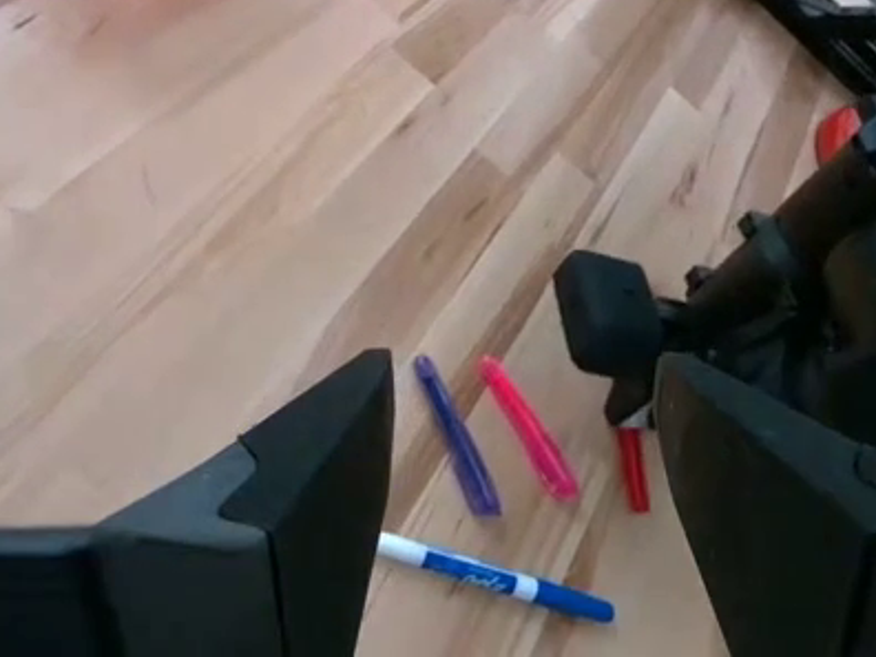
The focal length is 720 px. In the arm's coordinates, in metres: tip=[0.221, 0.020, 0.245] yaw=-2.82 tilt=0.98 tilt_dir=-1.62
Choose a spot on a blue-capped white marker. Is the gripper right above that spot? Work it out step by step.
Blue-capped white marker: pixel (403, 549)
Going straight down, the gripper lands at: (217, 580)
Error right in the image ~ 0.079 m
Error up in the image ~ 0.017 m
Image right, in the arm's axes = (cos(yaw), sin(yaw)) = (cos(-2.82), sin(-2.82)) = (-0.949, -0.316)
Image up, in the arm's axes = (-sin(yaw), cos(yaw)) = (0.316, -0.949)
Move = error right * image right + error up * image up = 0.079 * (-0.949, -0.316) + 0.017 * (0.316, -0.949) = (-0.070, -0.041) m
Target = tip + move = (0.221, 0.020) + (-0.070, -0.041) = (0.151, -0.021) m
Distance to move = sqrt((-0.070)**2 + (-0.041)**2) = 0.081 m
Lined up (within 0.02 m)? 0.081 >= 0.02, so no
